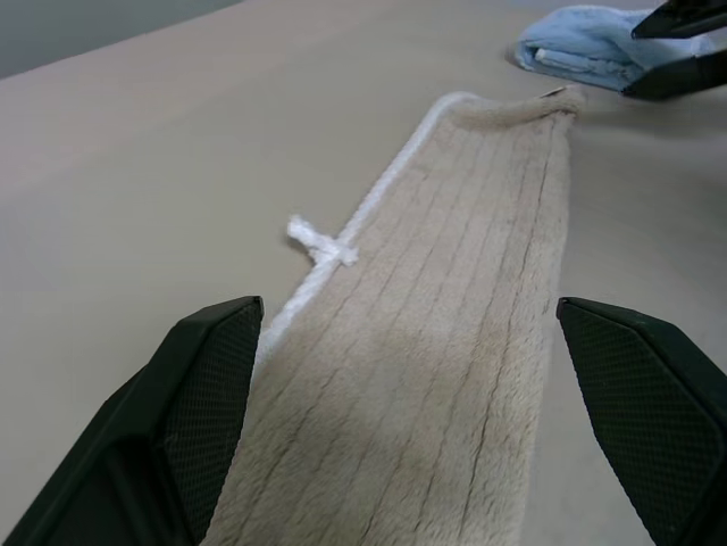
How far into the scene is point <284, 344>, counting from the camera in inches? Round it.
Answer:
That's 7 inches.
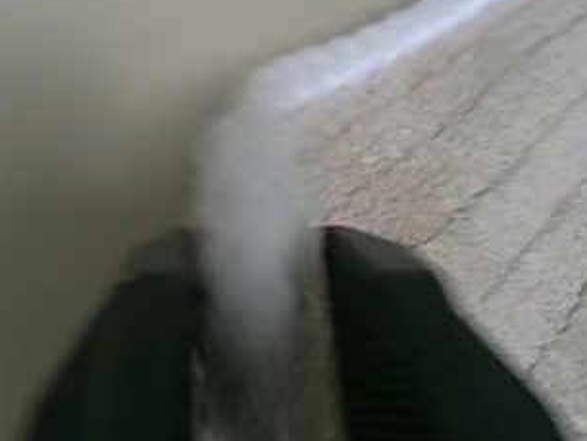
How far into the scene is point <557, 241>, counting from the camera in inches? Round it.
Answer:
That's 5 inches.
